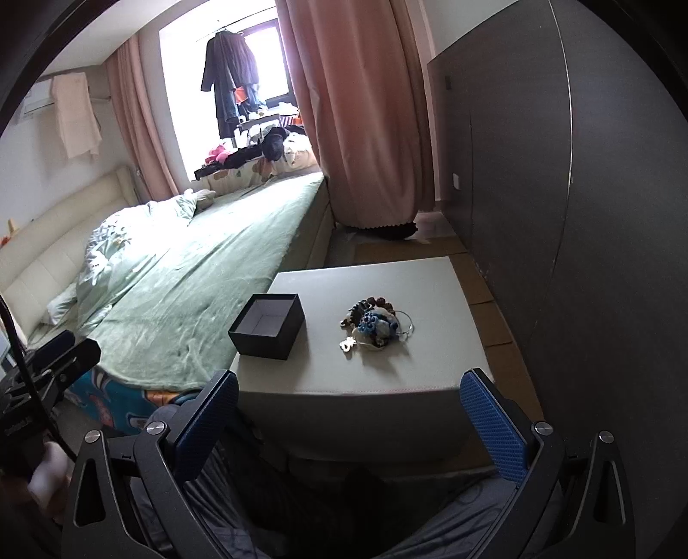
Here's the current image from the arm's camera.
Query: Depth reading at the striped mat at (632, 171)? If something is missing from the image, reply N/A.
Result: N/A
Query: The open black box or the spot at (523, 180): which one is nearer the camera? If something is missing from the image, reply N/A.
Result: the open black box
